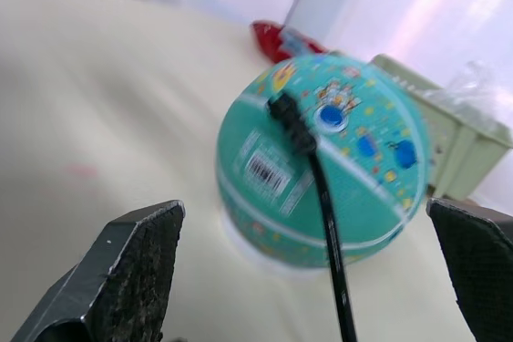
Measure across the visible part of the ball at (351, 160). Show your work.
Physical size: about 15.6 cm
Endpoints: (217, 160), (427, 160)
Apparent size = 427 - 217 = 210 px
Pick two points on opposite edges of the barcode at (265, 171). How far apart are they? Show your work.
Physical size: about 3.2 cm
Endpoints: (249, 159), (284, 187)
Apparent size = sqrt((284 - 249)^2 + (187 - 159)^2) = 45 px
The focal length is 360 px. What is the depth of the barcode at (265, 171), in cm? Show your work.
Depth = focal length * physical size / apparent size = 360 * 3.2 / 45 = 25.6 cm
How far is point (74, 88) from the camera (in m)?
0.373
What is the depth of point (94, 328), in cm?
5.7
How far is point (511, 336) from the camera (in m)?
0.068
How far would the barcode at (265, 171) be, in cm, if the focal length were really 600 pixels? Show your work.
Depth = focal length * physical size / apparent size = 600 * 3.2 / 45 = 42.7 cm
